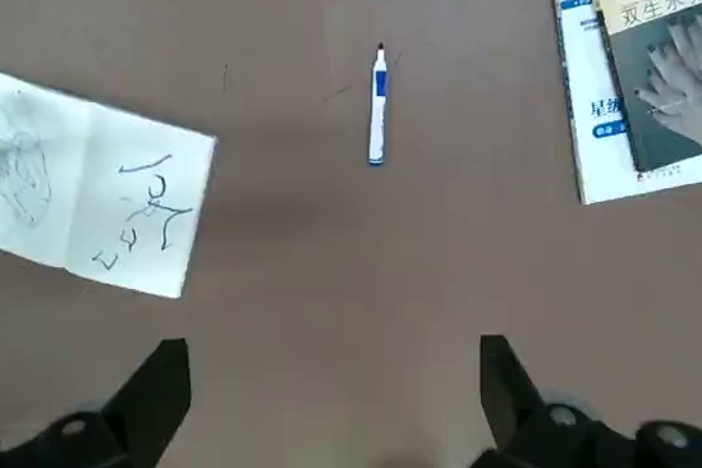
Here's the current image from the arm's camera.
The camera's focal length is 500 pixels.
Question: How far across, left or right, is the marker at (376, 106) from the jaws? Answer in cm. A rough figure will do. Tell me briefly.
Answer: Laterally, the marker at (376, 106) lies away from the gripper tips by 2 cm right.

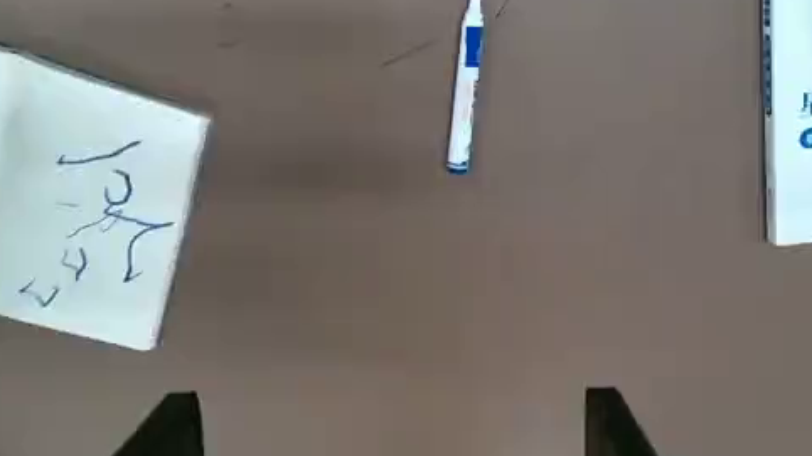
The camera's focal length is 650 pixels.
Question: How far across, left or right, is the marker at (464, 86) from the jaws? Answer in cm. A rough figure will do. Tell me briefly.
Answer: Laterally, the marker at (464, 86) lies away from the gripper tips by 3 cm right.

